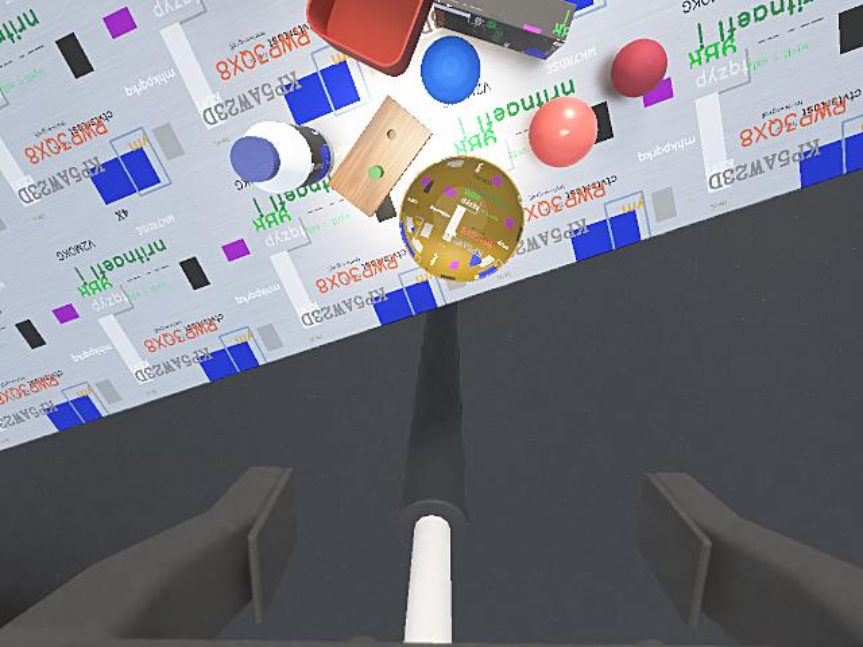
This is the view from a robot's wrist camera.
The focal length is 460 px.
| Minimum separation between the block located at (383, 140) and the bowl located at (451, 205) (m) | 0.015 |
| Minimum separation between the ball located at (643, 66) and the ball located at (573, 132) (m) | 0.027 |
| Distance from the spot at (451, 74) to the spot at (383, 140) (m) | 0.081 |
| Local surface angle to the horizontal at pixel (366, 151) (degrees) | 0 |
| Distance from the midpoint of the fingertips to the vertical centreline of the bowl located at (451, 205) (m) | 0.015 |
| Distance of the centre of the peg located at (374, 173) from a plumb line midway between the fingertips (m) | 0.089 |
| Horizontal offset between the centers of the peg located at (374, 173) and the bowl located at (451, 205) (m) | 0.086 |
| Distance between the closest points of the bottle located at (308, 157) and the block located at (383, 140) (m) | 0.006 |
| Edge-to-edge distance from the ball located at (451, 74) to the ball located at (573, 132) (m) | 0.055 |
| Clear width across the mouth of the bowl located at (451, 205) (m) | 0.108 |
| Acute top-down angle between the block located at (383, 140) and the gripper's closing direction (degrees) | 53 |
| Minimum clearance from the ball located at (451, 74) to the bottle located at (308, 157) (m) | 0.099 |
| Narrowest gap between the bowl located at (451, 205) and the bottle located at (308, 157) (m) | 0.074 |
